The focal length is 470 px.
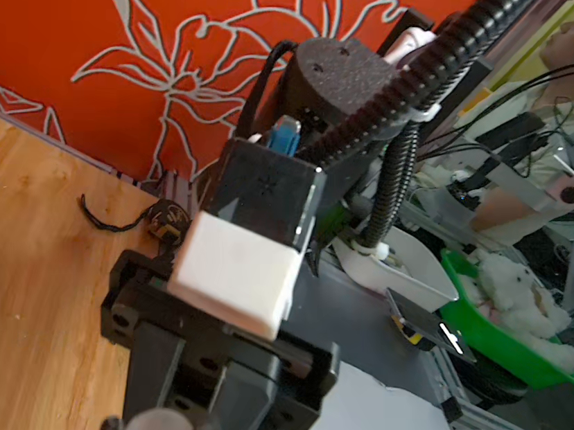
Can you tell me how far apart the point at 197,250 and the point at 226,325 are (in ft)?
0.23

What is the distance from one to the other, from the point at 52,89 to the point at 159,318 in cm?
62.6

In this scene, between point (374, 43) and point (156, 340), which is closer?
point (156, 340)

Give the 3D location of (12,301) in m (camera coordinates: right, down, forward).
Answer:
(-0.282, 0.087, 0.437)

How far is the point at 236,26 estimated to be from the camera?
672 millimetres

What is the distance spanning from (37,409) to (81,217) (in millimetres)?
255

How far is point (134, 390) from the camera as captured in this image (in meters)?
0.17

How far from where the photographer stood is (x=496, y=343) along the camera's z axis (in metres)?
1.34

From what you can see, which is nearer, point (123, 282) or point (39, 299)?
point (123, 282)

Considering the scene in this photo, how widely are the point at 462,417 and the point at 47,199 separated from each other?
689 millimetres

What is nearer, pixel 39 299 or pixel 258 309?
pixel 258 309

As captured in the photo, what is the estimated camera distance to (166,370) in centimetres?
17.7

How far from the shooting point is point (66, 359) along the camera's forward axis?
1.455 feet

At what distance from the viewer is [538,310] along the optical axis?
1.44 metres

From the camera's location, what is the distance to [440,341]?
89.5 cm

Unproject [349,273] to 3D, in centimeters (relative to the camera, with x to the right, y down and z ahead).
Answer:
(10.1, 9.8, 94.6)

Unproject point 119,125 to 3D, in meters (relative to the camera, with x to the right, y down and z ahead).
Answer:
(-0.276, -0.139, 0.731)

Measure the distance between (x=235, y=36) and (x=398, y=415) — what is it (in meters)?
0.56

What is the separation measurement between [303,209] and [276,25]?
1.978 feet

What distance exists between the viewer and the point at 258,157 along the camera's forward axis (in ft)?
0.46

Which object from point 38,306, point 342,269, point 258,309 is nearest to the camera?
point 258,309

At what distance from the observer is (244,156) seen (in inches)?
5.44

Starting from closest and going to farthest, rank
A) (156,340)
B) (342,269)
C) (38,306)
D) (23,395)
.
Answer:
1. (156,340)
2. (23,395)
3. (38,306)
4. (342,269)
